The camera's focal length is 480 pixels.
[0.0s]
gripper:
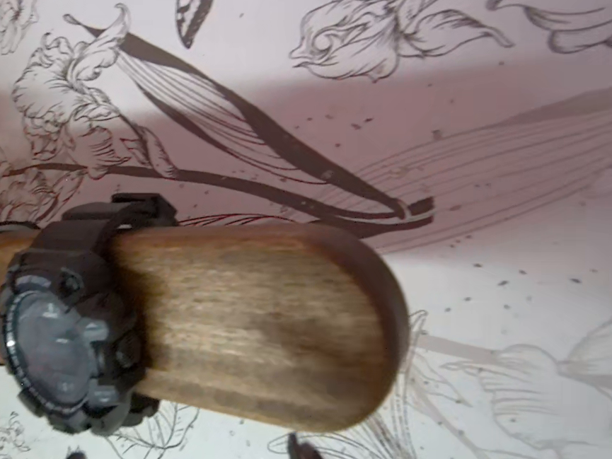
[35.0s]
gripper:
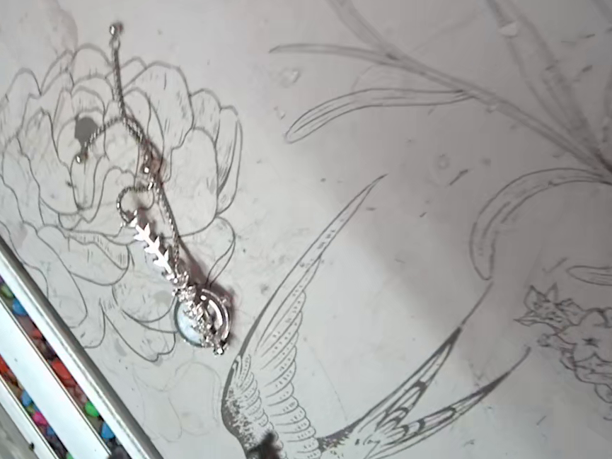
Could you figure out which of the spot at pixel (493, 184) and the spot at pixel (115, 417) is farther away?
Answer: the spot at pixel (115, 417)
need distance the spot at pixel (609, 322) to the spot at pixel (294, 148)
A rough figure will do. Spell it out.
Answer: five inches
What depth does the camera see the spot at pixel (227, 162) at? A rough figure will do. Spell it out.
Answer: eight inches
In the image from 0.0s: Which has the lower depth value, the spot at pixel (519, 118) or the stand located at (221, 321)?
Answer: the stand located at (221, 321)
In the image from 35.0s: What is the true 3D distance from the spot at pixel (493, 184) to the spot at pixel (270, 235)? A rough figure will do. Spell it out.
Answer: three inches
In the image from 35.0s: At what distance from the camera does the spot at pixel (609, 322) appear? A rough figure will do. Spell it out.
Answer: eight inches
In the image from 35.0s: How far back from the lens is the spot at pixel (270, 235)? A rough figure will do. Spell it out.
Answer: eight inches
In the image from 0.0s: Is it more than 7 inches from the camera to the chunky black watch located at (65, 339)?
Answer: no
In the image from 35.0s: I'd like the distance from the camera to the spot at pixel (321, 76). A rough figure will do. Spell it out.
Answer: eight inches
